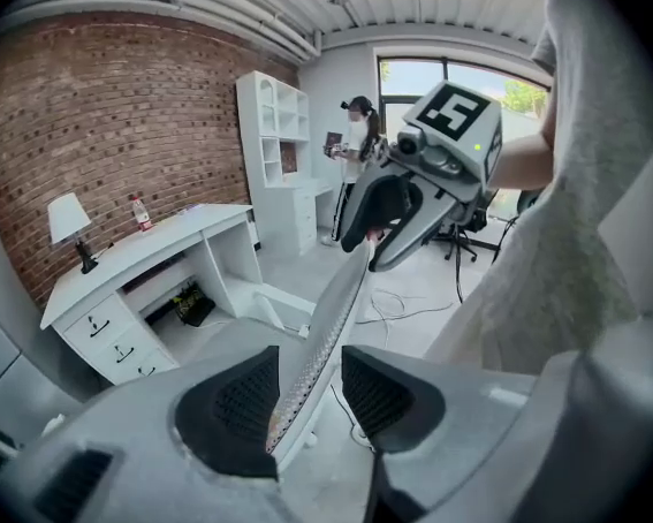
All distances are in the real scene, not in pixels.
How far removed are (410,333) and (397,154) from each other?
3.969 ft

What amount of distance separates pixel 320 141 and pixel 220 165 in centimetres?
157.1

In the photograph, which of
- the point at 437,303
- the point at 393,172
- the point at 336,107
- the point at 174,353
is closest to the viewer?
the point at 393,172

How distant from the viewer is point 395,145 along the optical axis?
15.7cm

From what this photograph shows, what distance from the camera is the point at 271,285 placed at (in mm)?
1534

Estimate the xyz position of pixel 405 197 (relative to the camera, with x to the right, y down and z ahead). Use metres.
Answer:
(0.090, -0.072, 0.183)

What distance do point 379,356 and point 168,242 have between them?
91.4 cm

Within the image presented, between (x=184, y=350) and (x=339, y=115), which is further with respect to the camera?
(x=339, y=115)

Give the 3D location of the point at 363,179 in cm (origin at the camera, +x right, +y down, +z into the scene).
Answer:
(4.2, -9.1, 18.2)

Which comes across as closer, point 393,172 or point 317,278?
point 393,172

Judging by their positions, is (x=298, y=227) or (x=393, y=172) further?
(x=298, y=227)

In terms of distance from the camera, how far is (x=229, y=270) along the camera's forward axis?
4.703 feet

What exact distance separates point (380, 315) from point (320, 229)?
1607 mm

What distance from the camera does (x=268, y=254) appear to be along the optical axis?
195.7 centimetres

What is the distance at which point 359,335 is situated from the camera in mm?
1059

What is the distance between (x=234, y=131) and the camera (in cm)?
134.6

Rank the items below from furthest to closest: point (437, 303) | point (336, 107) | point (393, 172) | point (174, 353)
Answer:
point (336, 107), point (437, 303), point (174, 353), point (393, 172)

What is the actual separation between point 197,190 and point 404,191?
5.479ft

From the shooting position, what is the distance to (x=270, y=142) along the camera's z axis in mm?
1522

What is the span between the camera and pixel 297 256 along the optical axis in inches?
73.92

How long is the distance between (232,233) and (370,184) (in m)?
1.226

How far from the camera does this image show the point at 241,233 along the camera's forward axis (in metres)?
1.107

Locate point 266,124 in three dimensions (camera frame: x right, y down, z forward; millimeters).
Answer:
(-559, -1336, 1372)
